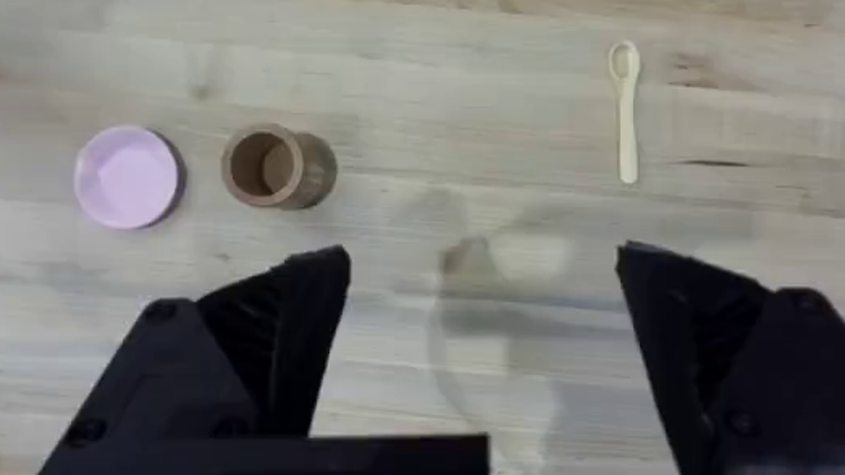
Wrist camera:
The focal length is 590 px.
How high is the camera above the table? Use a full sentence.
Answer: The camera is 0.460 m above the table.
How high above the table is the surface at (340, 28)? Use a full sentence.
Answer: Measured up from the table, the surface at (340, 28) is at 0.000 m.
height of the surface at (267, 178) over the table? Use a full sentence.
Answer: Relative to the table, the height of the surface at (267, 178) is 0.019 m.
